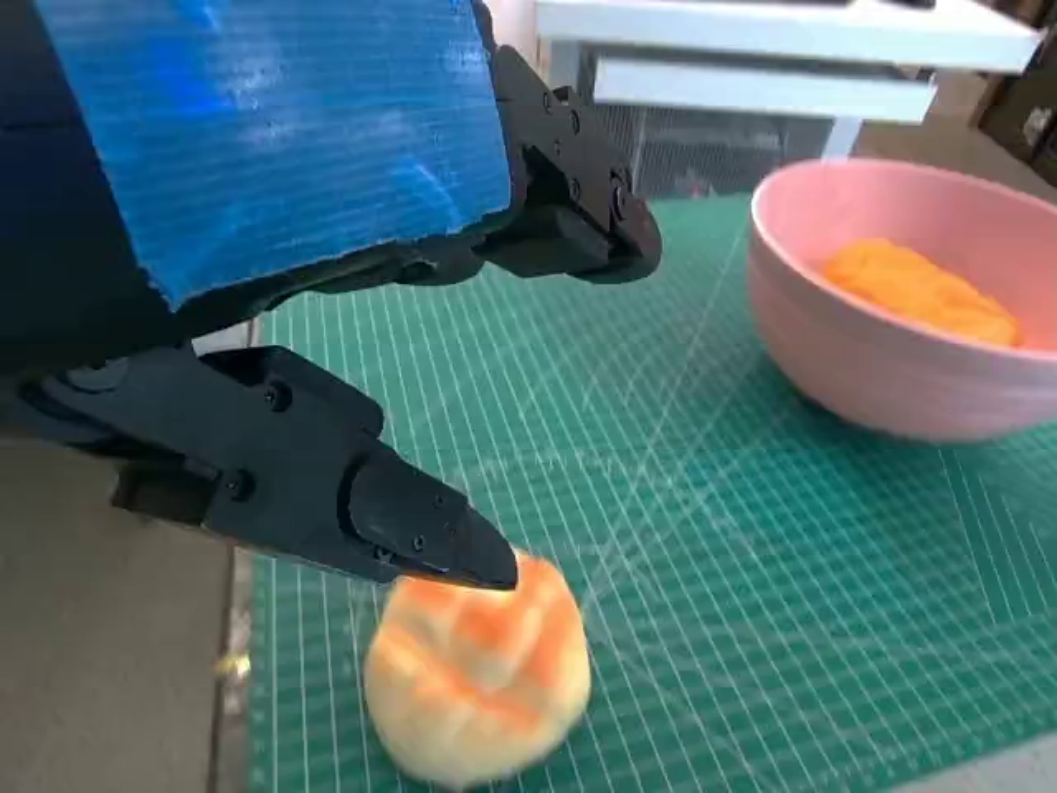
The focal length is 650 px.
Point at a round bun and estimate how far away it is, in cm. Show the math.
Position in the image: (476, 668)
Edges: (365, 699), (587, 649)
Size in pixels = √((587 - 365)² + (699 - 649)²) = 228 px
Actual size ≈ 7.2 cm
Distance from the camera = focal length × actual size / size in pixels = 650 × 7.2 / 228 = 20.5 cm
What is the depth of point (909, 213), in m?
0.40
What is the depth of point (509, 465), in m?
0.32
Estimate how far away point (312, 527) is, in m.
0.09
